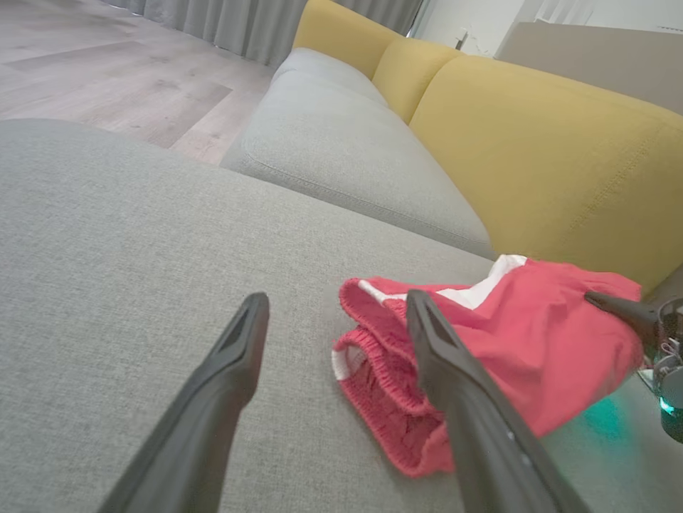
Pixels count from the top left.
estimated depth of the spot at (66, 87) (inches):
51.5
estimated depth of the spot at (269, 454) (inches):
6.7
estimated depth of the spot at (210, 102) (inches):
72.1
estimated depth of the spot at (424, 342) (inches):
3.4
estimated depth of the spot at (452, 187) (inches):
34.2
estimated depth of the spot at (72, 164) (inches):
12.1
